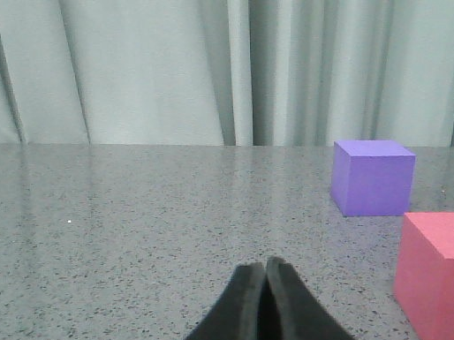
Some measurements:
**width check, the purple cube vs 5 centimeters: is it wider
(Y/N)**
Y

